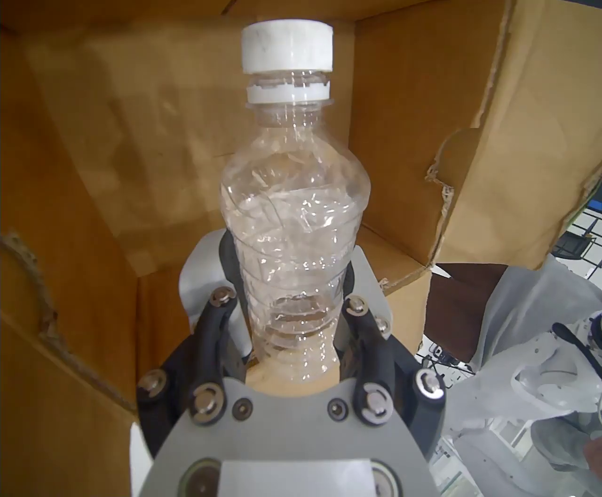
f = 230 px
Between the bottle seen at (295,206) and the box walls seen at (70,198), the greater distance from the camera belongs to the box walls.
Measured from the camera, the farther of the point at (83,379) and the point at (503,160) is the point at (503,160).
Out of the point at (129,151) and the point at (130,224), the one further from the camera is the point at (130,224).
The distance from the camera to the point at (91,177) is 18.8 cm.
